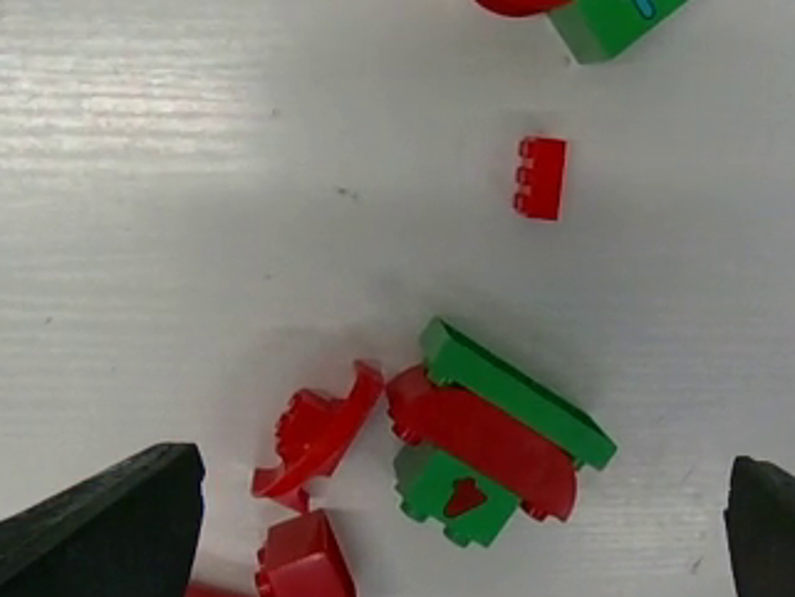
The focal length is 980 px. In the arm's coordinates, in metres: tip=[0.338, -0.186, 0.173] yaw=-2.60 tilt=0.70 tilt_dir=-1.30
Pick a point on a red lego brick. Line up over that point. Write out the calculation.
Red lego brick: pixel (303, 578)
Going straight down, the gripper lands at: (366, 312)
Error right in the image: about -0.022 m
Error up in the image: about -0.074 m
Image right, in the arm's axes = (cos(yaw), sin(yaw)) = (cos(-2.60), sin(-2.60)) = (-0.857, -0.516)
Image up, in the arm's axes = (-sin(yaw), cos(yaw)) = (0.516, -0.857)
Move = error right * image right + error up * image up = -0.022 * (-0.857, -0.516) + (-0.074) * (0.516, -0.857) = (-0.019, 0.075) m
Goal = tip + move = (0.338, -0.186) + (-0.019, 0.075) = (0.319, -0.111) m
Distance to move = sqrt((-0.019)^2 + 0.075^2) = 0.077 m
Lined up already (within 0.02 m)? 0.077 >= 0.02, so no
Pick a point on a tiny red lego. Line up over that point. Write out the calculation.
Tiny red lego: pixel (318, 424)
Going straight down, the gripper lands at: (366, 312)
Error right in the image: about -0.016 m
Error up in the image: about -0.029 m
Image right, in the arm's axes = (cos(yaw), sin(yaw)) = (cos(-2.60), sin(-2.60)) = (-0.857, -0.516)
Image up, in the arm's axes = (-sin(yaw), cos(yaw)) = (0.516, -0.857)
Move = error right * image right + error up * image up = -0.016 * (-0.857, -0.516) + (-0.029) * (0.516, -0.857) = (-0.001, 0.033) m
Goal = tip + move = (0.338, -0.186) + (-0.001, 0.033) = (0.337, -0.153) m
Distance to move = sqrt((-0.001)^2 + 0.033^2) = 0.033 m
Lined up already (within 0.02 m)? 0.033 >= 0.02, so no
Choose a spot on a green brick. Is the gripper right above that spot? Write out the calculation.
Green brick: pixel (600, 23)
Going straight down, the gripper lands at: (366, 312)
Error right in the image: about 0.061 m
Error up in the image: about 0.084 m
Image right, in the arm's axes = (cos(yaw), sin(yaw)) = (cos(-2.60), sin(-2.60)) = (-0.857, -0.516)
Image up, in the arm's axes = (-sin(yaw), cos(yaw)) = (0.516, -0.857)
Move = error right * image right + error up * image up = 0.061 * (-0.857, -0.516) + 0.084 * (0.516, -0.857) = (-0.009, -0.103) m
Goal = tip + move = (0.338, -0.186) + (-0.009, -0.103) = (0.329, -0.289) m
Distance to move = sqrt((-0.009)^2 + (-0.103)^2) = 0.103 m
Lined up (within 0.02 m)? 0.103 >= 0.02, so no
